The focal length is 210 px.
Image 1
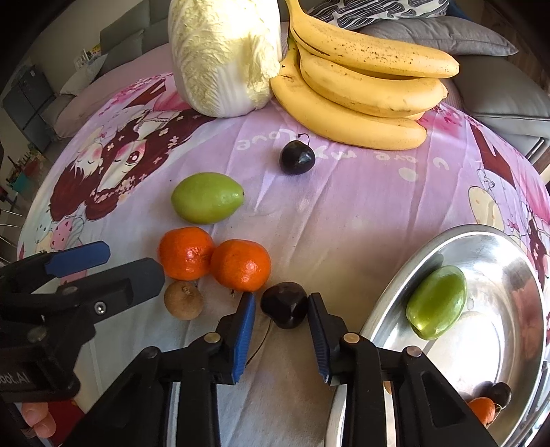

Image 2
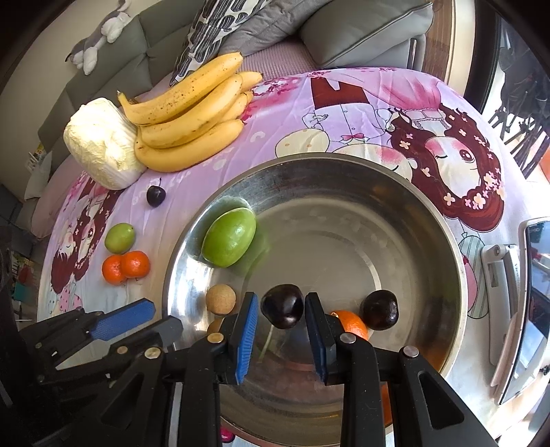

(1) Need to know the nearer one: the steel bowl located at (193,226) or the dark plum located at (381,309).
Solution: The dark plum.
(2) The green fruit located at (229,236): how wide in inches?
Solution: 1.5in.
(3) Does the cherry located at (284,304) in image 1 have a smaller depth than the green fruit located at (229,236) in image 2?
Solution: Yes.
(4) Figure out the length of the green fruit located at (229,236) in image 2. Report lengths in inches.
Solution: 2.2in.
